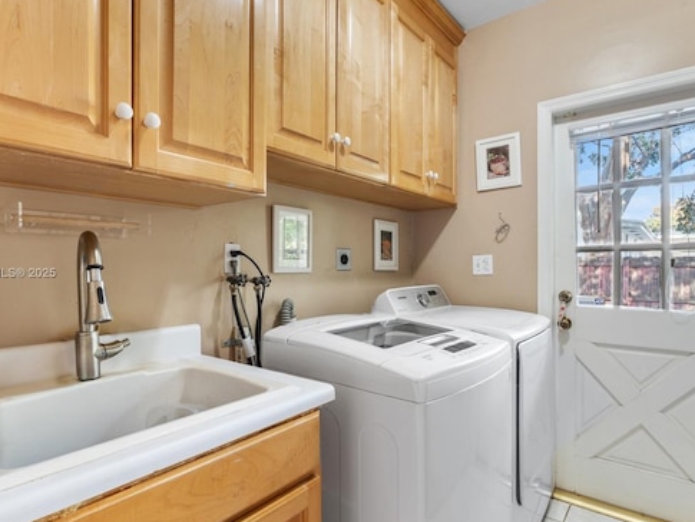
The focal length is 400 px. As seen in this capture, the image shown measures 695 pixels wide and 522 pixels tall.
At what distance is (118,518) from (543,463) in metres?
1.83

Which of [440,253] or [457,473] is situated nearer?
[457,473]

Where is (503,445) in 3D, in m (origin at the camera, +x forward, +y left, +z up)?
(1.35, -0.52, -0.62)

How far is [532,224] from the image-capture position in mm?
2158

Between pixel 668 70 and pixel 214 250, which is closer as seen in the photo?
pixel 214 250

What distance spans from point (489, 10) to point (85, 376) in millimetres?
2475

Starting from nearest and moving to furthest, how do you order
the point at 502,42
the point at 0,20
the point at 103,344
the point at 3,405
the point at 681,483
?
the point at 0,20, the point at 3,405, the point at 103,344, the point at 681,483, the point at 502,42

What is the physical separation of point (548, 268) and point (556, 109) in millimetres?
807

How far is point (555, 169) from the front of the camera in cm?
216

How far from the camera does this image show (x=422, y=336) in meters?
1.60

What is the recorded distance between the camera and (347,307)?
200 cm

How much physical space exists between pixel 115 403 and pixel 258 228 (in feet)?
2.59

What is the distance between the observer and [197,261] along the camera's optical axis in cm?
137

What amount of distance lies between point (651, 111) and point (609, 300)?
90 centimetres

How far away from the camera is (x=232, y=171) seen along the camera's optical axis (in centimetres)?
105

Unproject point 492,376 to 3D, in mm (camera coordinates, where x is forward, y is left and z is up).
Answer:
(1266, -449, -362)

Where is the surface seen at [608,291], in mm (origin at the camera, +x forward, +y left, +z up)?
(2037, -1280, -155)

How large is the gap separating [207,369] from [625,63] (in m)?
2.25

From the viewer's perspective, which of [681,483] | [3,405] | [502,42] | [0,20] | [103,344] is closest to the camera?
[0,20]

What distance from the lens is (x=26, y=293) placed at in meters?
0.99

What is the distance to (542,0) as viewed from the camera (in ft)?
7.06

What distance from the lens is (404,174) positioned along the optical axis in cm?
188

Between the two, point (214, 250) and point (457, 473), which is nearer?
point (457, 473)
